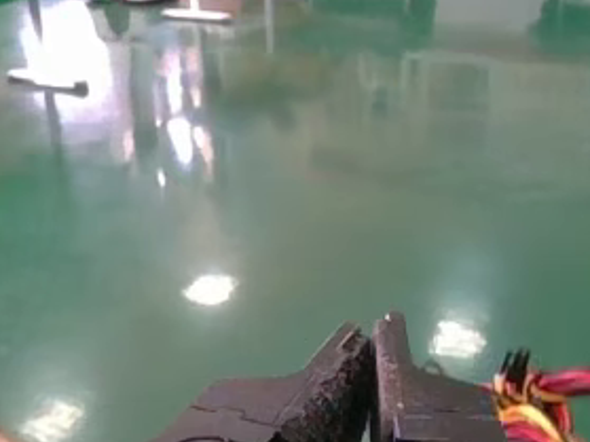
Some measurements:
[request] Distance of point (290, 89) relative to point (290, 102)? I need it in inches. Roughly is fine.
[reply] Close to 7 in.
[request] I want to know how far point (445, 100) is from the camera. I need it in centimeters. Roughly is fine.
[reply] Somewhere near 426 cm.
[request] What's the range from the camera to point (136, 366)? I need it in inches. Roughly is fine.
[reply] Roughly 96 in from the viewpoint.
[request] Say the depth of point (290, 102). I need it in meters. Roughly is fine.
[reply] About 4.30 m.
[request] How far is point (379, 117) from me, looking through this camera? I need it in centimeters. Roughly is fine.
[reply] 410 cm or so.
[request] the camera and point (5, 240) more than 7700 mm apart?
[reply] No.
